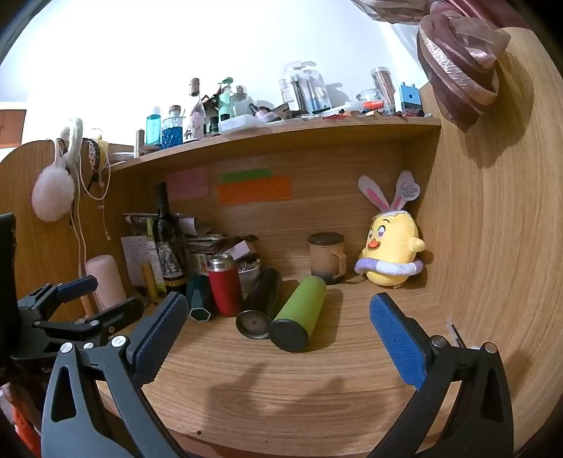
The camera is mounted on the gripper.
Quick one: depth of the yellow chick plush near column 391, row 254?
42.2 centimeters.
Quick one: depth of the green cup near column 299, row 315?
31.9 centimeters.
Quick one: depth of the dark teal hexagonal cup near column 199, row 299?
41.3 centimeters.
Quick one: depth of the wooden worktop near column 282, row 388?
24.1 centimeters.
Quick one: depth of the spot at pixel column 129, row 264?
52.3 centimeters.
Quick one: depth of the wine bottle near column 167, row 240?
45.6 centimeters.
